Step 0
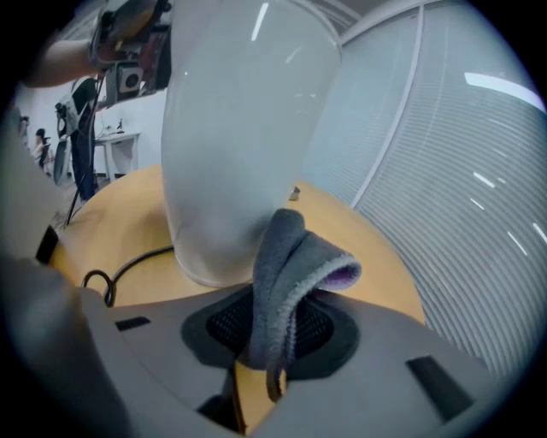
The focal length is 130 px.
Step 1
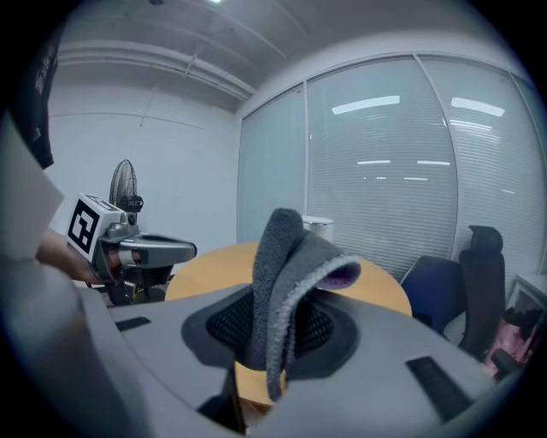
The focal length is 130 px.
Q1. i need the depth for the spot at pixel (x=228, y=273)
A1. 50 centimeters

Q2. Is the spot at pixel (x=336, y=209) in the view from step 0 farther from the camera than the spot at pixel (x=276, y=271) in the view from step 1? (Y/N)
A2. Y

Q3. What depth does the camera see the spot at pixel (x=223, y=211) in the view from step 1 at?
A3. 179 centimeters

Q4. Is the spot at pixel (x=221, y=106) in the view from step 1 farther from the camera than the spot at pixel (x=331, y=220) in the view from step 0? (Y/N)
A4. Y

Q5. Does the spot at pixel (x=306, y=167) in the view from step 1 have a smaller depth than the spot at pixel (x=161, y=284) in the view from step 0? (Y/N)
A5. N

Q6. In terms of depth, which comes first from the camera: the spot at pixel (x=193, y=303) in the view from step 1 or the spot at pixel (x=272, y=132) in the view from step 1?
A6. The spot at pixel (x=193, y=303) in the view from step 1

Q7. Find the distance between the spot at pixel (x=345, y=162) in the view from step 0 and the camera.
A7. 77 centimeters

